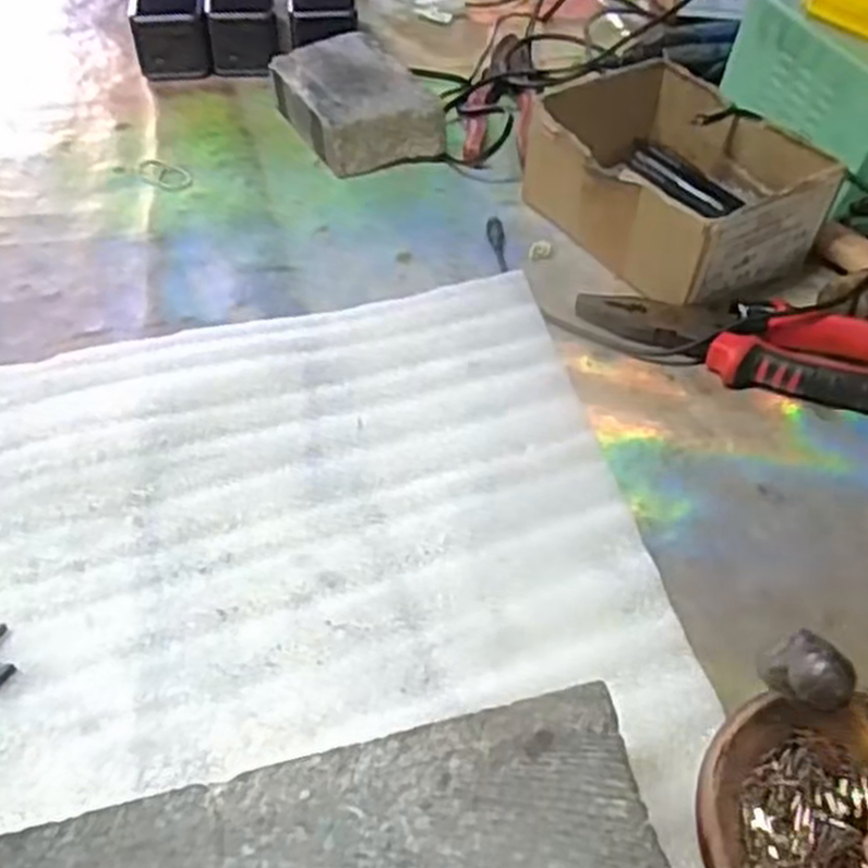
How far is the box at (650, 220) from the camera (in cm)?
54.4
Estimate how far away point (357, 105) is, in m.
0.609
